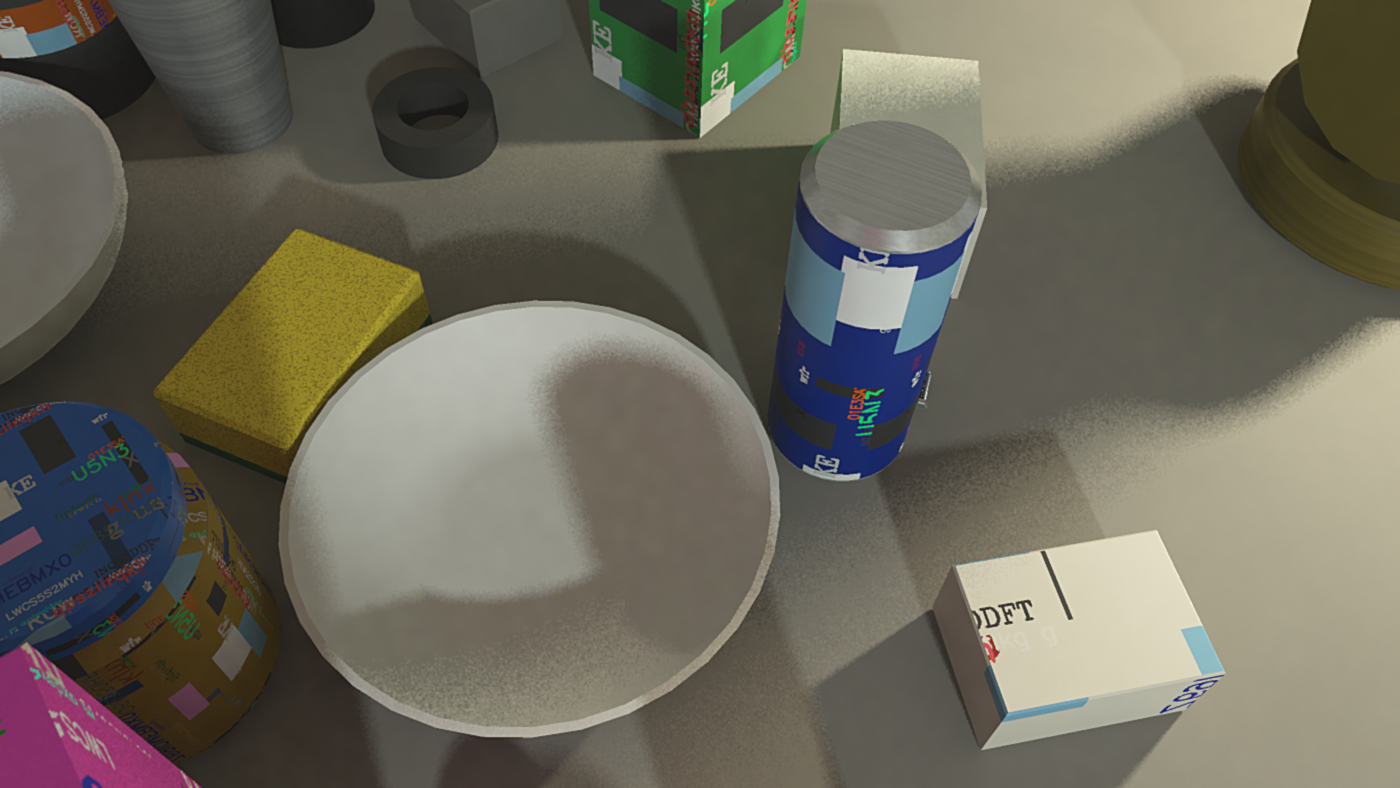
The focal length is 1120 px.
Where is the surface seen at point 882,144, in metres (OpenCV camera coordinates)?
(0.054, -0.073, 0.329)

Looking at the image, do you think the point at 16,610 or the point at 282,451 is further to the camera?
the point at 282,451

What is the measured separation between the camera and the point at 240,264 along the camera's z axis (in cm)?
47.2

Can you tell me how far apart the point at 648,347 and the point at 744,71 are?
0.174 meters

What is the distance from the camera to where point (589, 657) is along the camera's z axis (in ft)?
1.212

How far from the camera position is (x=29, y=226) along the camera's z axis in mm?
474

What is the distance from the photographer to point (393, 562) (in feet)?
1.268

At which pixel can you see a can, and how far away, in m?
(866, 292), 0.326 m

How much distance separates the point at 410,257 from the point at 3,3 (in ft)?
0.639

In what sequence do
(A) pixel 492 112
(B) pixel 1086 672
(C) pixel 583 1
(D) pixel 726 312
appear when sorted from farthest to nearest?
(C) pixel 583 1 → (A) pixel 492 112 → (D) pixel 726 312 → (B) pixel 1086 672

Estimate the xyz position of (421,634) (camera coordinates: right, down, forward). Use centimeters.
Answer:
(-9.2, 8.0, 37.0)

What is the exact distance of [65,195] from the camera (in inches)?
18.61

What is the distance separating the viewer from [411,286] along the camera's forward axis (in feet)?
1.402

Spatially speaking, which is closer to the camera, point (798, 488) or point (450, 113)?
point (798, 488)

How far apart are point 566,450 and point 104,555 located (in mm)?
169

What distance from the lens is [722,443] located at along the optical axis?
0.401m

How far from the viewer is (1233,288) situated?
47.8 cm

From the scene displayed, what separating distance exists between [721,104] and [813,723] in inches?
11.39
